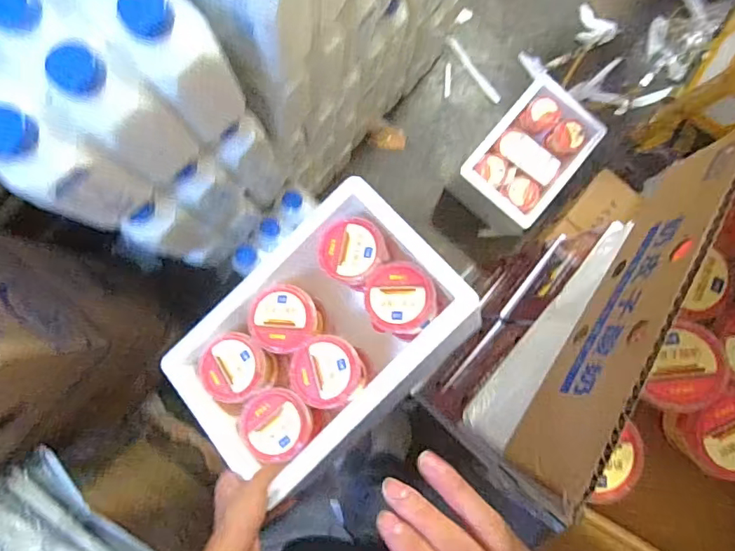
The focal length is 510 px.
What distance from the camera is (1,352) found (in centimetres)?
51.1

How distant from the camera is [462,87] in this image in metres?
1.44

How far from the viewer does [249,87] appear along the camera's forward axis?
617 mm

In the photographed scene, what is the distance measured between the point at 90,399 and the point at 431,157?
41.50 inches

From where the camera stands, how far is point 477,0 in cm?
149.6

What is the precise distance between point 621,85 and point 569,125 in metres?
0.34

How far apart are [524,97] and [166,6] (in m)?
1.10

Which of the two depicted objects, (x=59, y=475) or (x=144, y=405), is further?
(x=144, y=405)

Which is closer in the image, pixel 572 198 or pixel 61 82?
pixel 61 82

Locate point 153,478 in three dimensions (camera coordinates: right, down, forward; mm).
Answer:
(-465, 442, 1103)

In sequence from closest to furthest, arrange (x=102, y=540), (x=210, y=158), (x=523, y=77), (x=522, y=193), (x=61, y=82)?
(x=61, y=82) → (x=210, y=158) → (x=102, y=540) → (x=522, y=193) → (x=523, y=77)

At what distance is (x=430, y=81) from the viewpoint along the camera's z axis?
1.44 metres

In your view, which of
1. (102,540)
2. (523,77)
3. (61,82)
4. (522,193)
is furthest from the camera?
(523,77)

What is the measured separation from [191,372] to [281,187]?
47.7 centimetres

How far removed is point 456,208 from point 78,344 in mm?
1026

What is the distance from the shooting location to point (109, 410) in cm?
121.5

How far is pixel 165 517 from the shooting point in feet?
3.35

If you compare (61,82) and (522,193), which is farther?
(522,193)

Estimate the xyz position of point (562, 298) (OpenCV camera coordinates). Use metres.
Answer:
(0.278, 0.033, 0.719)

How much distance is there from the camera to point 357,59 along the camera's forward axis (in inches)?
31.25

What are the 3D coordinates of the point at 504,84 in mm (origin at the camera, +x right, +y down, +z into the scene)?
(391, -544, 1439)

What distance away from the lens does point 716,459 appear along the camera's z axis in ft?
1.54

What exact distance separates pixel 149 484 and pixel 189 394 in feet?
1.94
